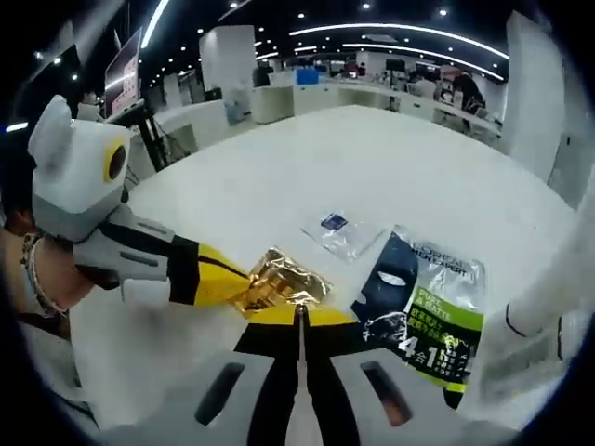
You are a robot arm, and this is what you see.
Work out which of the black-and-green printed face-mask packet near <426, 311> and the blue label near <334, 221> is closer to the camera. The black-and-green printed face-mask packet.
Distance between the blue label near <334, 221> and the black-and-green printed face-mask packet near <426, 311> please 13.3 cm.
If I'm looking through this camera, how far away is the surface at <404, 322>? 11.8 cm.
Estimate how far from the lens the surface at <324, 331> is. 7.8 cm.
